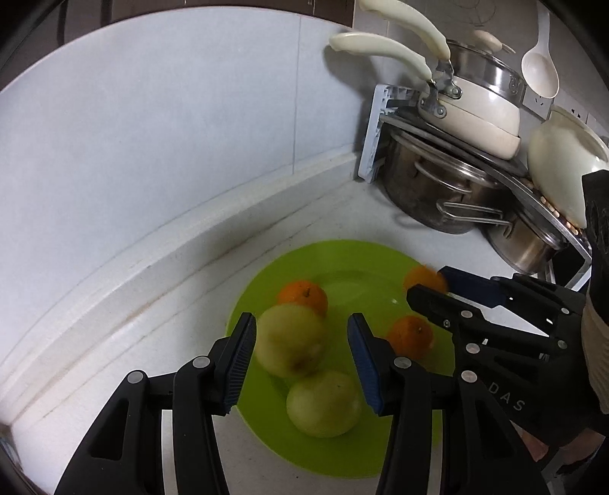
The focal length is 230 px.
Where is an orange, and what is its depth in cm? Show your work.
Position in the image: (305, 293)
Opposite edges: (281, 289), (327, 302)
Size in pixels = √((327 - 281)² + (302 - 289)²) = 48 px
True size ≈ 3.8 cm
Distance = focal length · true size / size in pixels = 230 · 3.8 / 48 = 18.2 cm
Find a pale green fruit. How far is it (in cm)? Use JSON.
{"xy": [324, 403], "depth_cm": 11.9}
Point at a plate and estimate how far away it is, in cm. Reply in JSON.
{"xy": [360, 275], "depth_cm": 23.3}
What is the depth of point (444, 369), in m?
0.163
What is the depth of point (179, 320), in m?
0.196
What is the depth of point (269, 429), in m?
0.129
